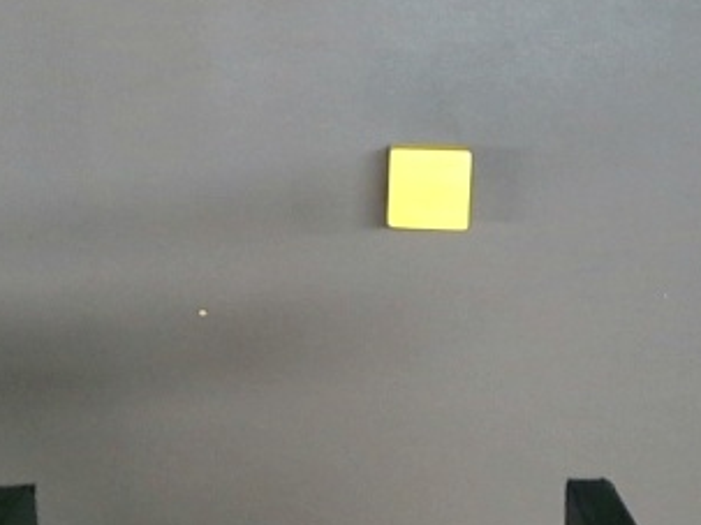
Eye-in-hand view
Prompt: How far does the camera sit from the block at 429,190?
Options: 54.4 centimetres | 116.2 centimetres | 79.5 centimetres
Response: 54.4 centimetres

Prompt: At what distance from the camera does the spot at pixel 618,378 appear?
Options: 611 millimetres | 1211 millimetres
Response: 611 millimetres

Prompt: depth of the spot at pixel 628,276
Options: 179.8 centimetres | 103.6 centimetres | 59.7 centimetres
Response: 59.7 centimetres

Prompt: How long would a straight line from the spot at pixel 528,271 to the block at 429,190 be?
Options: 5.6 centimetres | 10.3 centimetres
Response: 10.3 centimetres

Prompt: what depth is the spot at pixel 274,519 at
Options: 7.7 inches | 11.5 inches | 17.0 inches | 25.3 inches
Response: 25.3 inches

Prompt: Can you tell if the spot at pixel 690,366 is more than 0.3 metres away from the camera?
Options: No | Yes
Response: Yes

